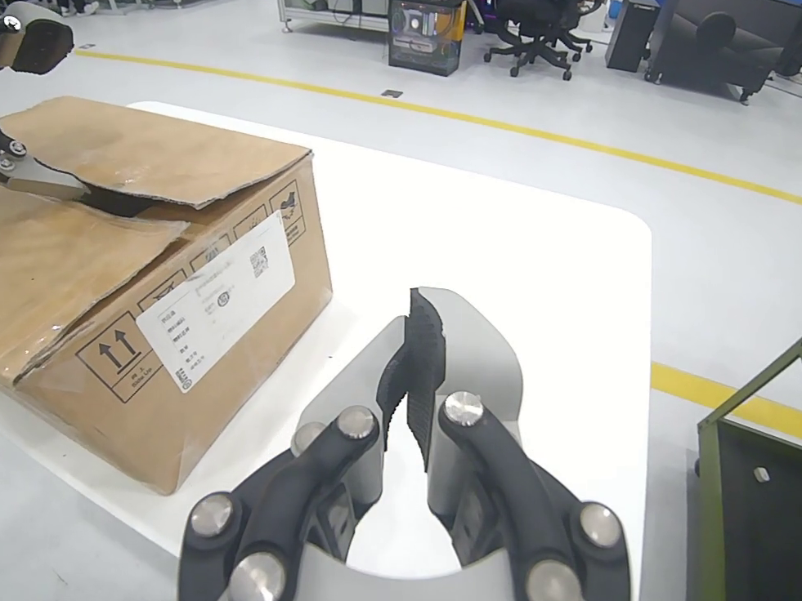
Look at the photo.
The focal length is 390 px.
Report the longest visible dimension of the white label at (209, 311). (Unit: m) Use a full sentence.
Answer:
In the real world, the longest dimension of the white label at (209, 311) is about 0.122 metres.
Depth of the white label at (209, 311) from the viewer, in m? Use a full sentence.
Answer:
In camera coordinates, the white label at (209, 311) has a depth of 0.264 metres.
